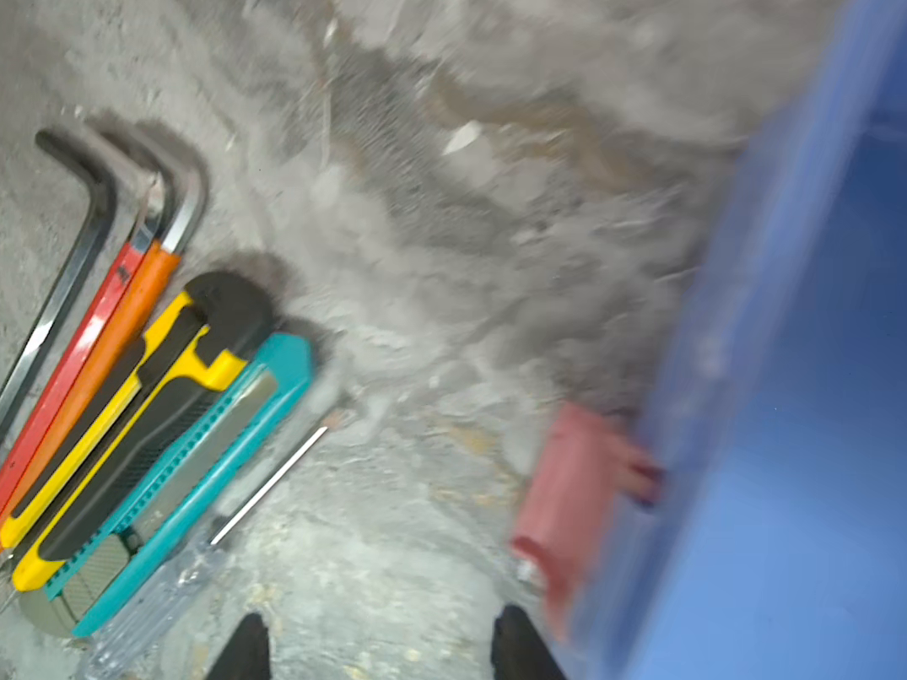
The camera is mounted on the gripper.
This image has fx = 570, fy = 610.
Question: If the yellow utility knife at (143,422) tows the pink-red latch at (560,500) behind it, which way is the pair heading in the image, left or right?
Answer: left

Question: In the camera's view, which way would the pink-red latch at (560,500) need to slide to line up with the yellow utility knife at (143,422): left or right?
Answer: left

